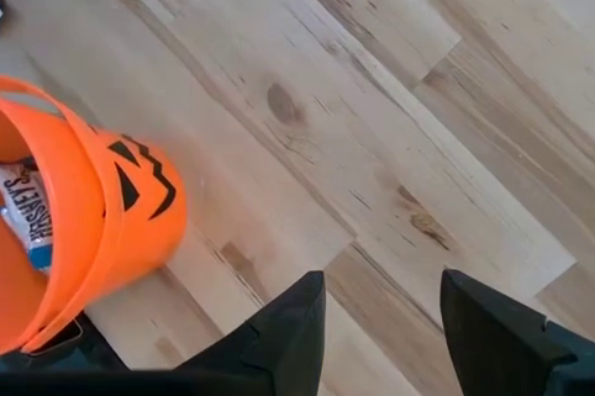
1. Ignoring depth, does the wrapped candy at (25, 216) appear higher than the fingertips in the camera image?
yes
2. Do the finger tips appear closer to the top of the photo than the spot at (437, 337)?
yes
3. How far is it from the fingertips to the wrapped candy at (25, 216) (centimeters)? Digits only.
27.0
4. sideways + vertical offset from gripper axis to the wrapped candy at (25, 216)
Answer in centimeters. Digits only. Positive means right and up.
-22.4, -3.4
